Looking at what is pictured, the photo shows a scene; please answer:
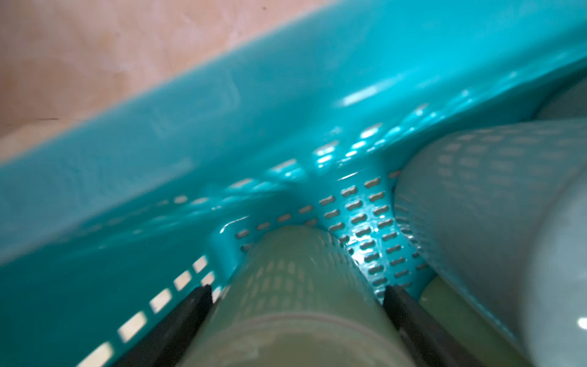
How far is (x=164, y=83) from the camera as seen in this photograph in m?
0.127

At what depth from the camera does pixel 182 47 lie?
12.4cm

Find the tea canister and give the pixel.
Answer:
[286, 260]

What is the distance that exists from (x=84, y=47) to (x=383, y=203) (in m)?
0.207

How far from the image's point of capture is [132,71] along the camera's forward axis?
127mm

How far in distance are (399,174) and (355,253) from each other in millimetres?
58

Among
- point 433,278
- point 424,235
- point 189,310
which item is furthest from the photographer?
point 433,278

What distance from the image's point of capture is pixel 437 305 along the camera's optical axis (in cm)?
13.3

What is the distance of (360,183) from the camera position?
0.135 meters

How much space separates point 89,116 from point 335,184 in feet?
0.538

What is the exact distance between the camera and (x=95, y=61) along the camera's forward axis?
4.97 inches

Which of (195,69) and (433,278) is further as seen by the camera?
(433,278)

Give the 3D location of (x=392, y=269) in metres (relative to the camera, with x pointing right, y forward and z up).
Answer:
(0.068, 0.145, -0.058)

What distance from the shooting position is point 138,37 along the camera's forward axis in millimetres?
123

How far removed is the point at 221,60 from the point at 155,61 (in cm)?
4.1

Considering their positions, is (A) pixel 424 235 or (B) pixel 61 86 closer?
(A) pixel 424 235

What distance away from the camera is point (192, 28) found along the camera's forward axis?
12.2 centimetres

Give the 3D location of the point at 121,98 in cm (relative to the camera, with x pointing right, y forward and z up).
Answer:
(-11.0, 12.9, 4.8)
